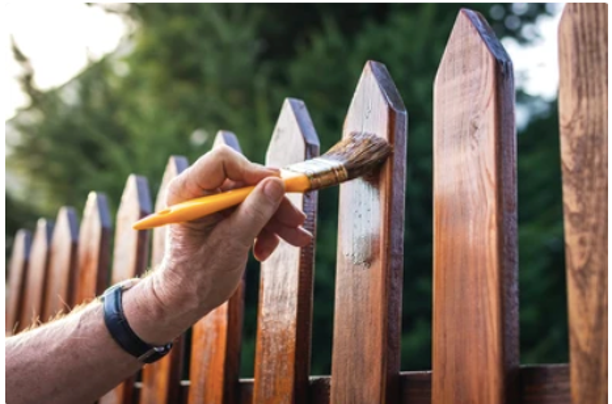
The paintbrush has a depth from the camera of 0.923 m.
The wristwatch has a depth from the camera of 1.038 m.
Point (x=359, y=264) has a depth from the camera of 1.001 m.
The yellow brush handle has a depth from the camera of 0.910 m.
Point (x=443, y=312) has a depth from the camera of 0.918 m.
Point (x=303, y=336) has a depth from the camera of 1.073 m.
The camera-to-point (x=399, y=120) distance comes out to 1.001 m.
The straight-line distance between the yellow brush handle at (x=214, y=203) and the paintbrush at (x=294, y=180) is 0.067 m.
